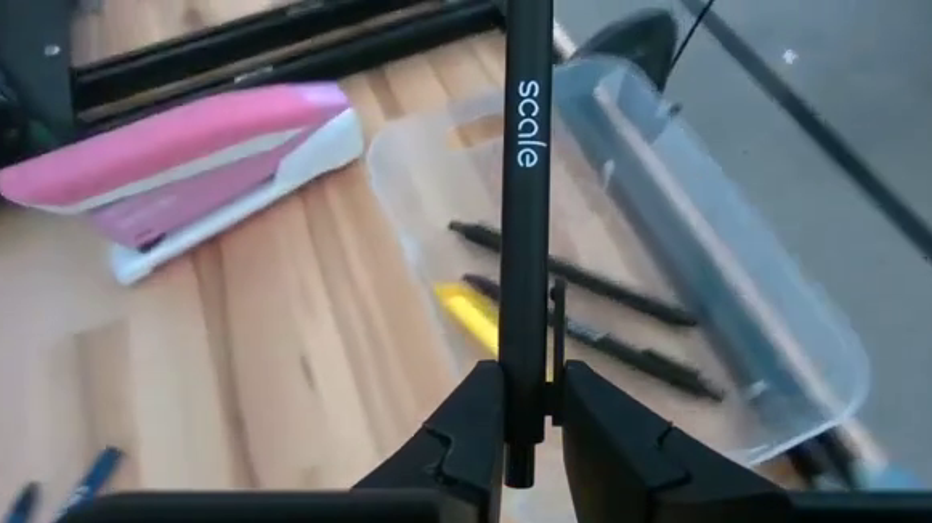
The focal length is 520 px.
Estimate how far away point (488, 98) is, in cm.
35.8
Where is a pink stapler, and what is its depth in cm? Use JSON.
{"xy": [167, 178], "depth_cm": 27.3}
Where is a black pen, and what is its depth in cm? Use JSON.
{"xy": [645, 360], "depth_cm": 26.3}
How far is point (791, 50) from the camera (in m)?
1.573
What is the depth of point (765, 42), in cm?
159.1
